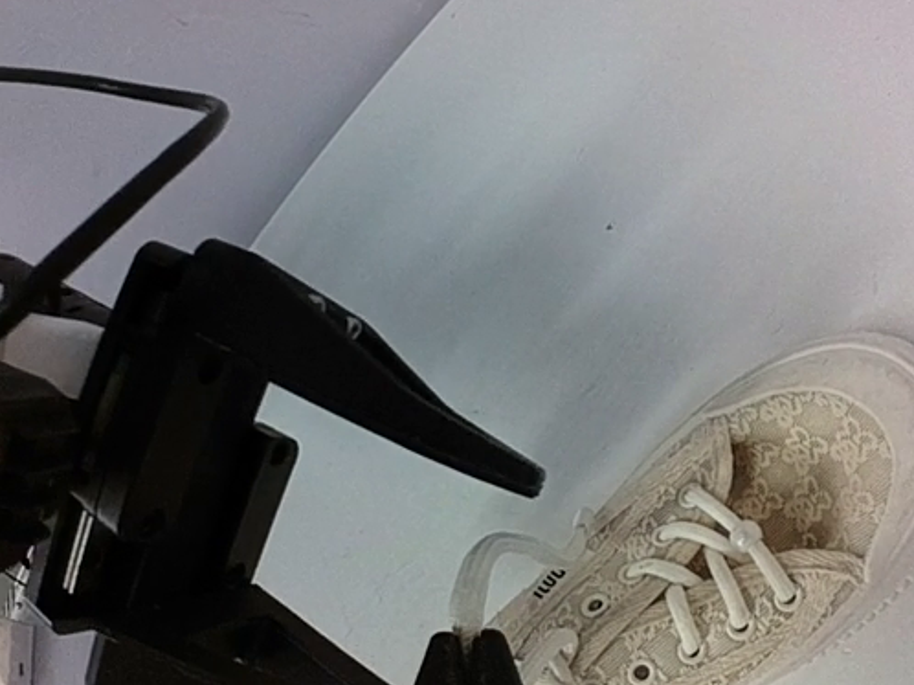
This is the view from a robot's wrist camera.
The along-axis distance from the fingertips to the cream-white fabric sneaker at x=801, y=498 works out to seventy-six millimetres.
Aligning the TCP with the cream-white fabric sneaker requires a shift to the right.
